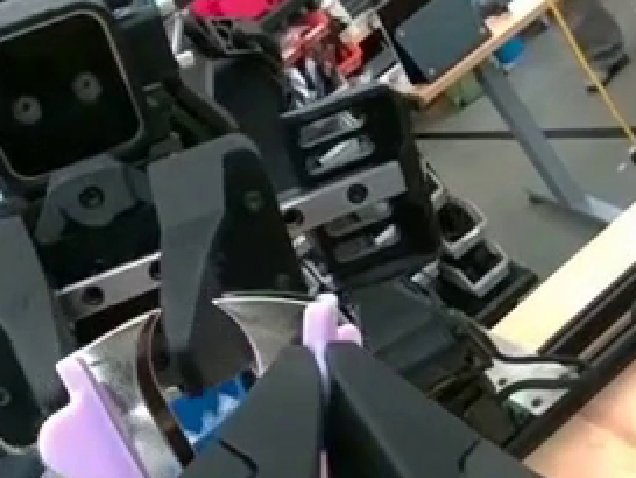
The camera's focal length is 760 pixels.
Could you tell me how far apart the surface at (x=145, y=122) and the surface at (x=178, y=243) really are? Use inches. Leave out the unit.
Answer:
2.6
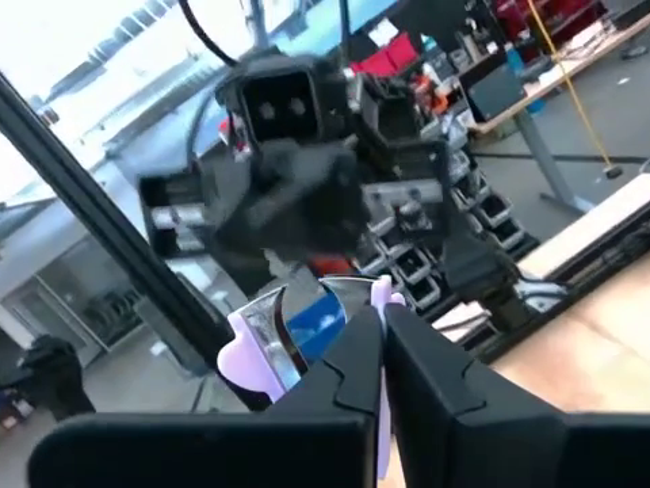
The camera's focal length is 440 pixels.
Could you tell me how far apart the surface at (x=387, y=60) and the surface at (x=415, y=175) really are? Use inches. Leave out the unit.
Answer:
81.6
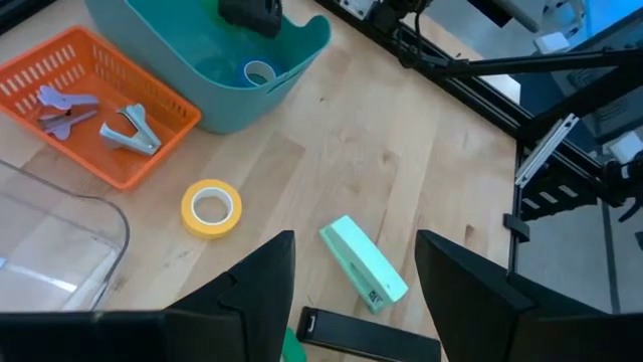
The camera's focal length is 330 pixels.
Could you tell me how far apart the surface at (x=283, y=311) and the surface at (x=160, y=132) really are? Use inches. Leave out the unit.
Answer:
13.8
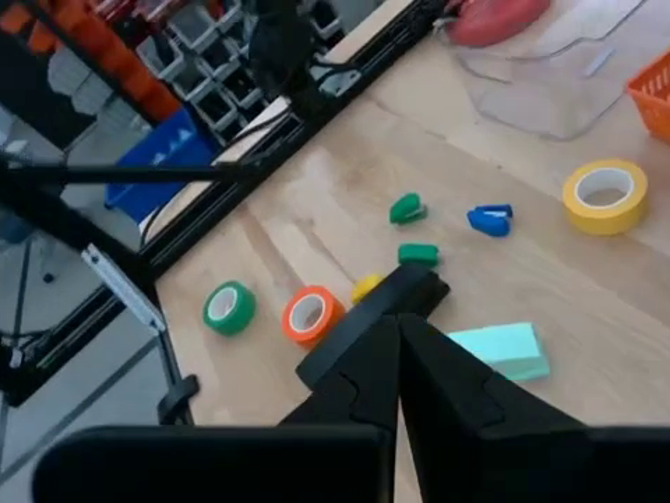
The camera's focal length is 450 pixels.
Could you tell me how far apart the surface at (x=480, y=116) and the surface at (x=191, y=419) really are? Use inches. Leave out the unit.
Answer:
18.6
